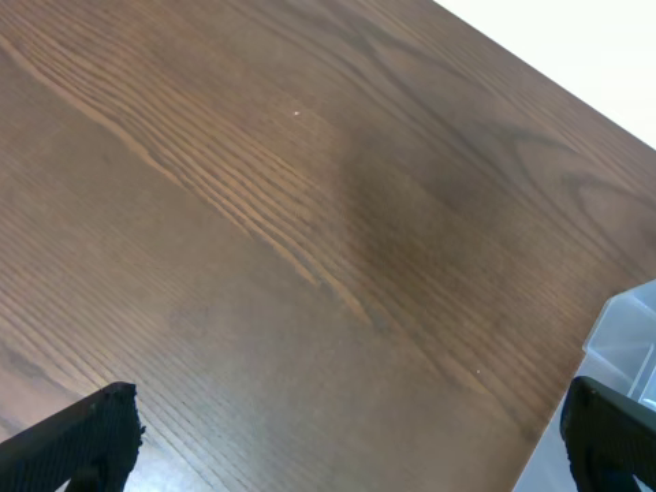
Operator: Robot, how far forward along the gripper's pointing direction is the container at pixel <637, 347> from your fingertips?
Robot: about 18.9 cm
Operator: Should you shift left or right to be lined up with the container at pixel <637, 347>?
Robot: right
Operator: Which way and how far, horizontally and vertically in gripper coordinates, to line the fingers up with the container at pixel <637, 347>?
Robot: right by 21.8 cm, down by 13.8 cm
